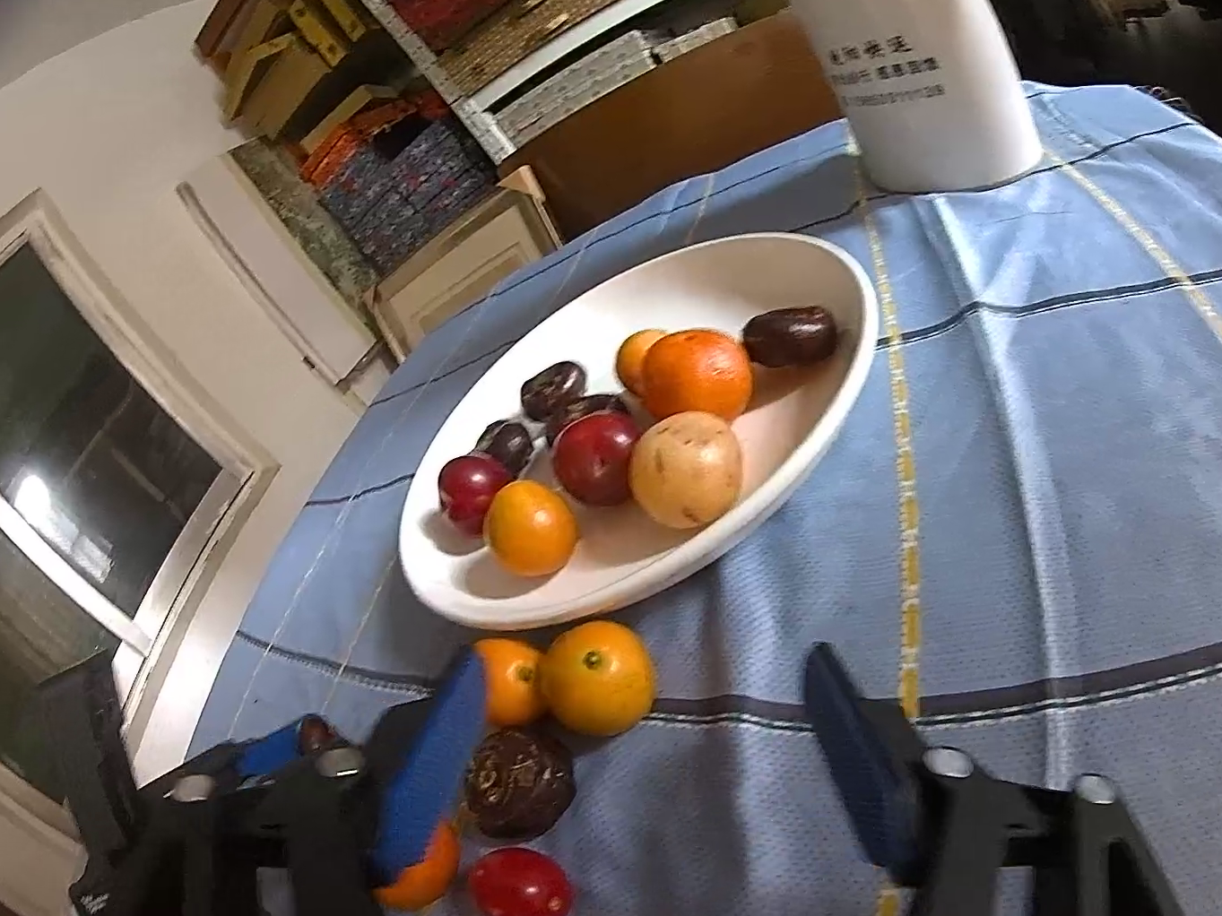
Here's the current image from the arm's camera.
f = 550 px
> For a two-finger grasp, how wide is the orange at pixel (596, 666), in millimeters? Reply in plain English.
Something like 34 mm.
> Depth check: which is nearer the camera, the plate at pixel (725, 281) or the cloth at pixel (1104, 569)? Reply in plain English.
The cloth, I think.
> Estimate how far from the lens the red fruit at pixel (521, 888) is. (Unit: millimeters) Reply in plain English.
Approximately 126 mm.
